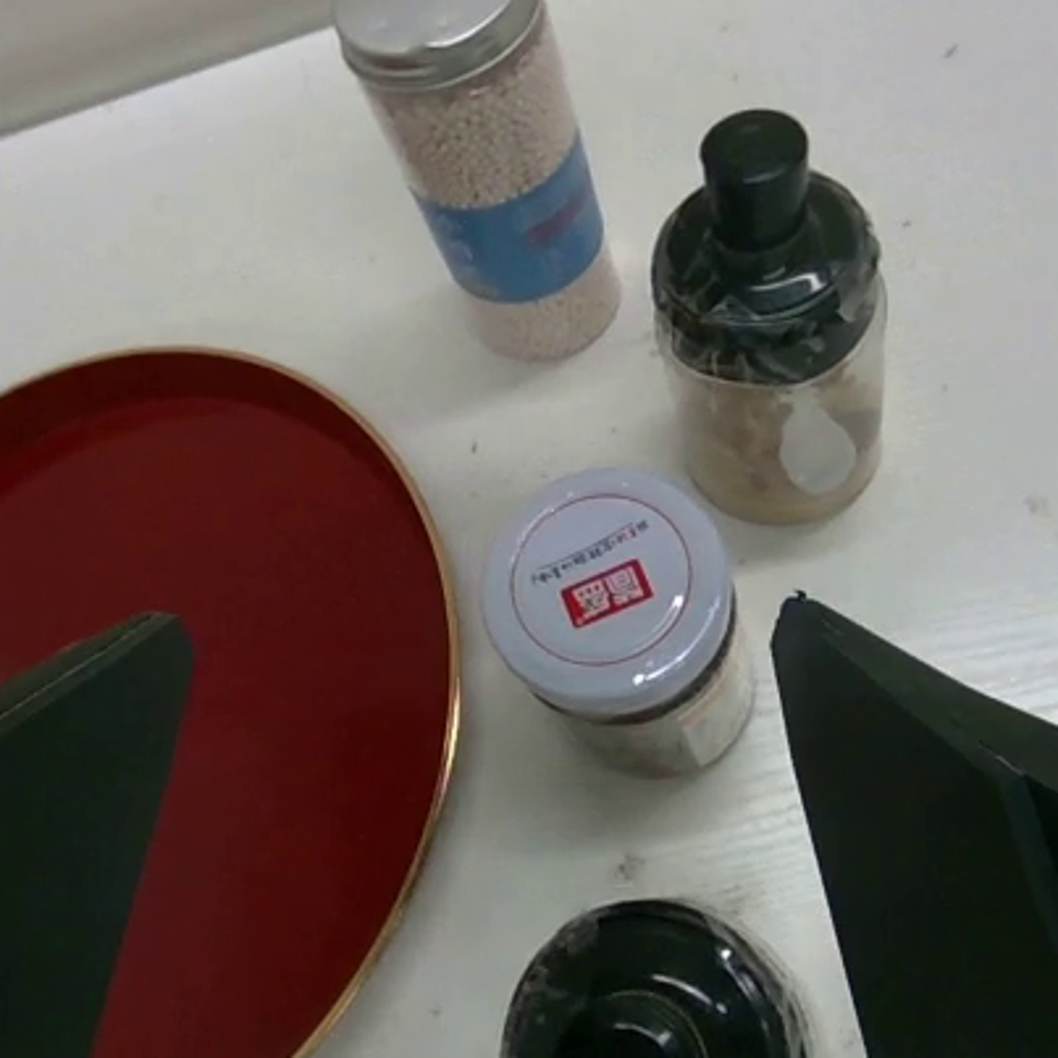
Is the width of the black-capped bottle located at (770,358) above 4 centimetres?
yes
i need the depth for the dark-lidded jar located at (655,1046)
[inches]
Estimated at 6.7 inches.
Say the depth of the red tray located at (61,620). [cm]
Approximately 40.0 centimetres.
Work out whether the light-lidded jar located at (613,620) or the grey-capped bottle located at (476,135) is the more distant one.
The grey-capped bottle is more distant.
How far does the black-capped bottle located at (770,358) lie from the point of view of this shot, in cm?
Close to 26.6 centimetres.
